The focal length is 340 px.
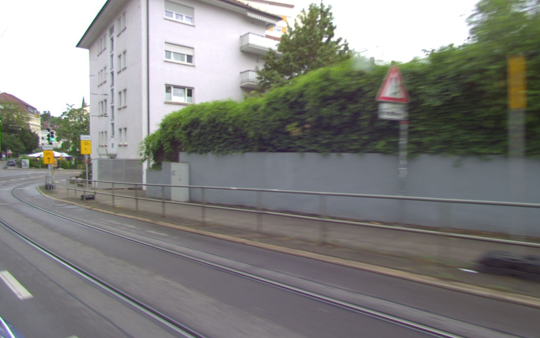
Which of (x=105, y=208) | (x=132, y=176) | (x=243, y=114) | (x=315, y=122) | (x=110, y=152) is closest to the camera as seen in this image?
(x=315, y=122)

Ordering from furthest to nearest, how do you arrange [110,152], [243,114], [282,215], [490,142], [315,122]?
[110,152] > [243,114] > [282,215] > [315,122] > [490,142]

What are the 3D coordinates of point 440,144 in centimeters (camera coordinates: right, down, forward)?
(341, -48, 674)

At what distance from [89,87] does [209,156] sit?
31402mm

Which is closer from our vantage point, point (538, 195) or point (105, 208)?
point (538, 195)

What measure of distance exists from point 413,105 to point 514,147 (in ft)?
6.43

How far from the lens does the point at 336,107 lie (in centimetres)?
844

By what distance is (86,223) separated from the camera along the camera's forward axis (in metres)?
10.2

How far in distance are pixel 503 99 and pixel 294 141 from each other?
4.90 meters

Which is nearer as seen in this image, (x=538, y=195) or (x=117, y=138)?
(x=538, y=195)

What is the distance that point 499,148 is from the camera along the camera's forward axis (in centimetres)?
610

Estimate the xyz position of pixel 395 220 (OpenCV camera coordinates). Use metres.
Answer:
(2.74, 1.09, 7.45)

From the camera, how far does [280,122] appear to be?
9789mm

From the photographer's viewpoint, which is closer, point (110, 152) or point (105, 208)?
point (105, 208)

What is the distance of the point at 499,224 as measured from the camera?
6.09 metres

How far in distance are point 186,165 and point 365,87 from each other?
25.8 feet

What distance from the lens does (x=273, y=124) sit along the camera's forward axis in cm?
979

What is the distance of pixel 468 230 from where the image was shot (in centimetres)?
645

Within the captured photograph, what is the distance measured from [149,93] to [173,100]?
170cm

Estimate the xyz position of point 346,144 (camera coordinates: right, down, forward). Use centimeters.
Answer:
(187, -58, 832)

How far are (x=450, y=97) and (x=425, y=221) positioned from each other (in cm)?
248

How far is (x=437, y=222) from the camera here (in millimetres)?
6848

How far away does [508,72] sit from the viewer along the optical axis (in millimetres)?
5837
